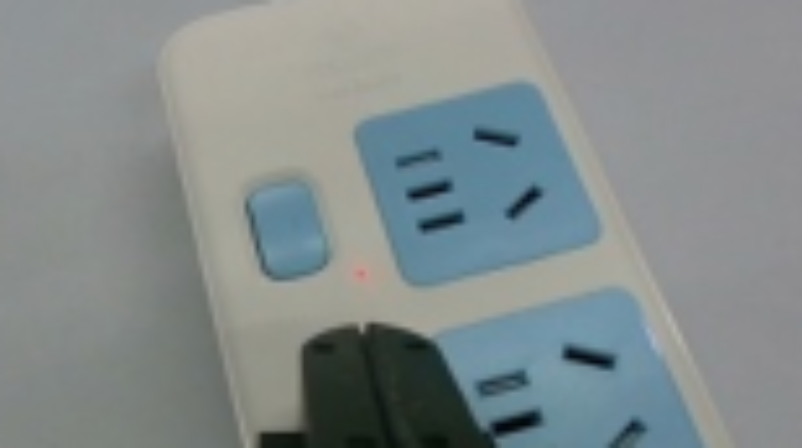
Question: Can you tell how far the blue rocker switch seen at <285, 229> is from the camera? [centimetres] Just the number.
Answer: 12.8

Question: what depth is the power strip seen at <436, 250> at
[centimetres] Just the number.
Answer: 12.4

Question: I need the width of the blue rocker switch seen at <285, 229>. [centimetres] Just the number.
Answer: 1.1

